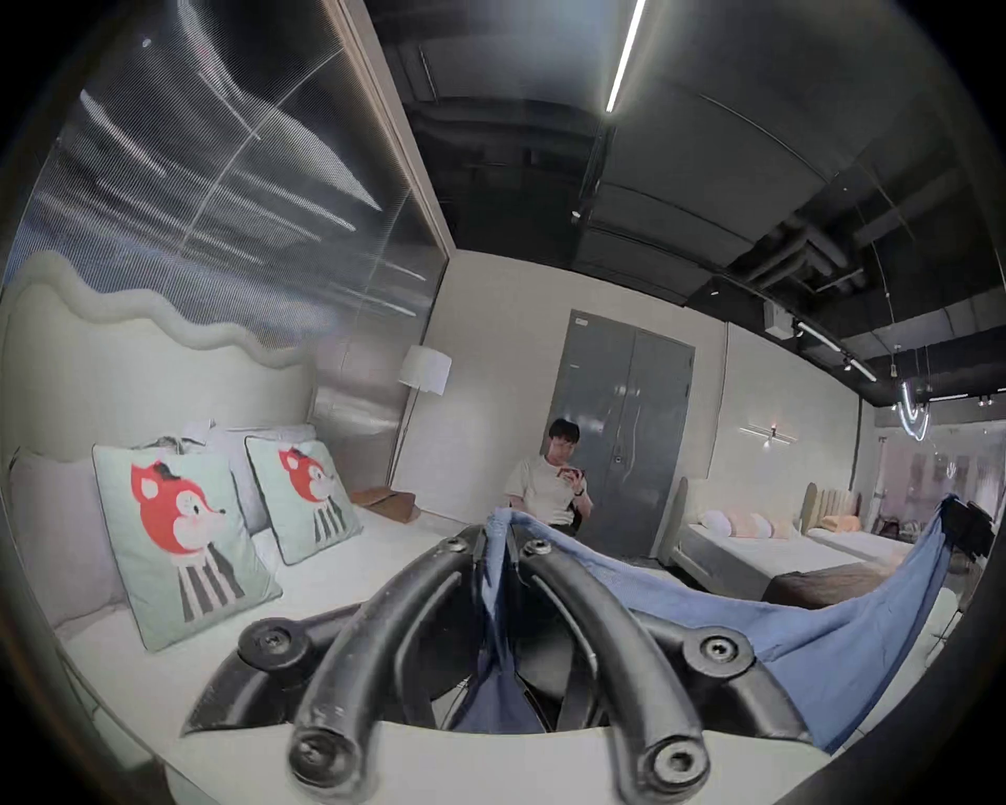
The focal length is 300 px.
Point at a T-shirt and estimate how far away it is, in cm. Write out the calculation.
Location: (536, 482)
Edge pixels: (515, 467), (573, 513)
Size in the image = sqrt((573 - 515)**2 + (513 - 467)**2) = 74 px
True size ~ 47.1 cm
Depth = focal length * true size / size in the image = 300 * 47.1 / 74 = 190.9 cm
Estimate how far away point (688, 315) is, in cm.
285.1
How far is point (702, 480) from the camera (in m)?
2.56
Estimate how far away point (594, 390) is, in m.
2.84
